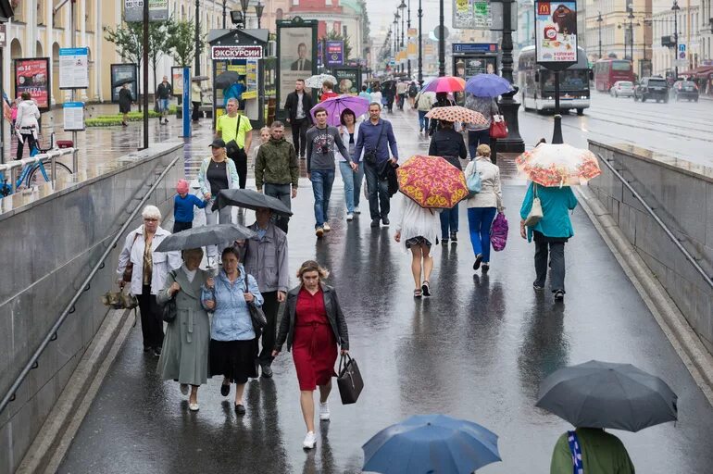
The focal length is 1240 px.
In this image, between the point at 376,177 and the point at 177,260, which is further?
the point at 376,177

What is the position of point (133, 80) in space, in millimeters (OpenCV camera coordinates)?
(-7609, -5362, 42500)

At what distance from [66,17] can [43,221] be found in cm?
5416

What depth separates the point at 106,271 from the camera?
40.5ft

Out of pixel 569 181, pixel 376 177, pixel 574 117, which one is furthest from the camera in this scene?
pixel 574 117

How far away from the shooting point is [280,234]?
10.1m

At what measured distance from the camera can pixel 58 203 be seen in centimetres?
1005

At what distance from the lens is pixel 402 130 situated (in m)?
39.8

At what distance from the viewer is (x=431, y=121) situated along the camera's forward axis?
26.4 metres

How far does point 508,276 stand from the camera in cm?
1442

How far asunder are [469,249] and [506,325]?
4.08m

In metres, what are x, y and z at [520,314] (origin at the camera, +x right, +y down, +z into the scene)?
(1.65, 0.78, 12.52)

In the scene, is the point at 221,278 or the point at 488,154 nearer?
the point at 221,278

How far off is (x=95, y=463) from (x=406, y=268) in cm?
690

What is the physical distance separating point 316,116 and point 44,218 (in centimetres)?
756

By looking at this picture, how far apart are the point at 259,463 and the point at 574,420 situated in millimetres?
3224

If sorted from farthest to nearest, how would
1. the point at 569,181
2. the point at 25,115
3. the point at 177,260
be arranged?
the point at 25,115
the point at 569,181
the point at 177,260

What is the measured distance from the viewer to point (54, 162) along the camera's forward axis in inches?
709

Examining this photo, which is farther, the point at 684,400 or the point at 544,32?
the point at 544,32

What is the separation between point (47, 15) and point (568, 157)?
1909 inches

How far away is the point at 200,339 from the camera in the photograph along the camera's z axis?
926cm

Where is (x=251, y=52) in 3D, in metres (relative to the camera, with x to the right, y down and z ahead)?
(-3.07, -5.40, 36.34)

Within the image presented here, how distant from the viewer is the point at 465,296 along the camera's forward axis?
13.3 metres
